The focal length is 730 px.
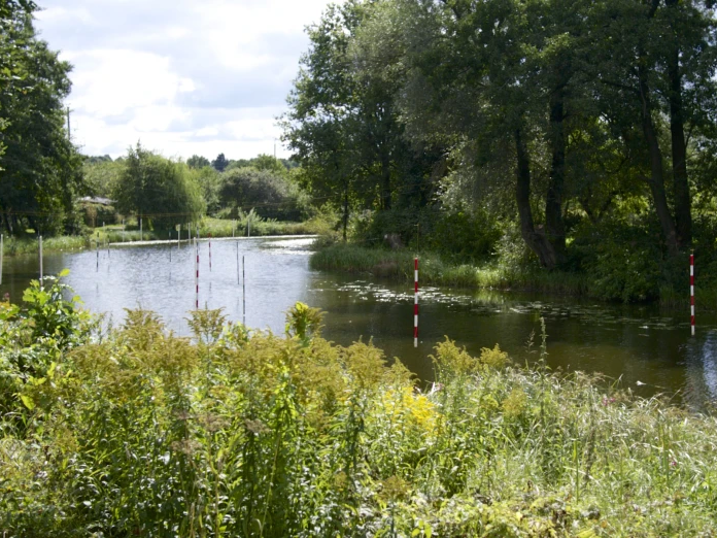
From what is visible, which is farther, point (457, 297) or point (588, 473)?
point (457, 297)

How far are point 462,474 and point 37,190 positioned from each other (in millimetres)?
38118

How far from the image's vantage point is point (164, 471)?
303cm

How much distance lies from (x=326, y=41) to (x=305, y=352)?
3501 centimetres

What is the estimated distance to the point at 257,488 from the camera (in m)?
2.97

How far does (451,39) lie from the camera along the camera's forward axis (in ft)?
64.1

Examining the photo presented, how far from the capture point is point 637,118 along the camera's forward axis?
60.6 ft

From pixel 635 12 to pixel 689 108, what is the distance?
2825 millimetres

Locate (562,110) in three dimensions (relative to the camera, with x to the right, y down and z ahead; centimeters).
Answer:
(536, -414, 1907)

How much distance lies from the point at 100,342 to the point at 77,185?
40.8 meters

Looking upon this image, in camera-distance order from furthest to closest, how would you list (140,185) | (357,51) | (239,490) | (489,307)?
(140,185) > (357,51) > (489,307) > (239,490)

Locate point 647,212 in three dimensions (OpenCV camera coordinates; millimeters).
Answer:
(7944, -1544, 20047)

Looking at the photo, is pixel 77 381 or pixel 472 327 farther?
pixel 472 327

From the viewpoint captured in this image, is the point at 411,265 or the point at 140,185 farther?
the point at 140,185

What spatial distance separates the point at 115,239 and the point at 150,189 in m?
9.71

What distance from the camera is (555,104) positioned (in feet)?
63.0

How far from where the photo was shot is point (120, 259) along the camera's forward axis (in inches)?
1312

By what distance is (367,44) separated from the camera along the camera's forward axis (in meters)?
27.9

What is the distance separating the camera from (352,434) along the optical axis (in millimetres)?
3227

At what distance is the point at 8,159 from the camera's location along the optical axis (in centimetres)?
3508

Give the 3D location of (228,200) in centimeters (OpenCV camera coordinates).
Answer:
(-1393, -732, 7732)

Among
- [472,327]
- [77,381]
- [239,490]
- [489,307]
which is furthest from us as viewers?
[489,307]

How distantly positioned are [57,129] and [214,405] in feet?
128
